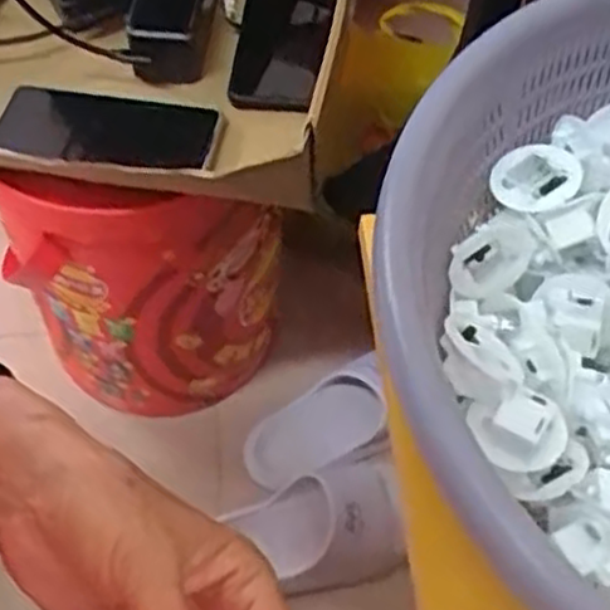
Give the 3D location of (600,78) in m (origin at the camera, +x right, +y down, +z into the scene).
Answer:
(0.118, -0.091, 0.359)

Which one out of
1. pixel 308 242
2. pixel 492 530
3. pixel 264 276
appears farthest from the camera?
pixel 308 242

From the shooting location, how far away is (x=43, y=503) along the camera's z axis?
29.0 cm

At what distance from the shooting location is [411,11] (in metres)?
0.967

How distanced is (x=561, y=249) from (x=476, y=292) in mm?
37

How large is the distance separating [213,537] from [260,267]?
18.38 inches

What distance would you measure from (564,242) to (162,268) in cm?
39.0

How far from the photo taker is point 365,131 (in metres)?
0.914

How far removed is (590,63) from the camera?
34.9 centimetres

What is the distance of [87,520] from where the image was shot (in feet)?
0.914

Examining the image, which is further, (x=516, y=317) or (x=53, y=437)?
(x=516, y=317)

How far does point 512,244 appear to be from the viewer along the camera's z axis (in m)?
0.331

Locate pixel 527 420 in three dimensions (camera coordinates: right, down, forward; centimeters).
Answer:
(7.3, 3.8, 29.5)

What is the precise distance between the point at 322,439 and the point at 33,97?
44.4cm

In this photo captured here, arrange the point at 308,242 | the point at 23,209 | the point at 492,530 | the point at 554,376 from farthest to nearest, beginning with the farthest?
the point at 308,242 > the point at 23,209 > the point at 554,376 > the point at 492,530

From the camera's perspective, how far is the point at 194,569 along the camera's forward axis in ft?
0.962

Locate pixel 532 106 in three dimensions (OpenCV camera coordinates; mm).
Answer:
(89, -78, 350)

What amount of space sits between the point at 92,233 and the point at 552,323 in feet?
1.280

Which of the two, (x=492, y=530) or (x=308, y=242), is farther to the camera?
(x=308, y=242)

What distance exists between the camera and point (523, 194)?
0.337 metres

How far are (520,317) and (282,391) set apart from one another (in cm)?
59.0

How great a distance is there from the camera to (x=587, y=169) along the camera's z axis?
0.346 meters

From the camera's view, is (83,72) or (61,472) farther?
(83,72)
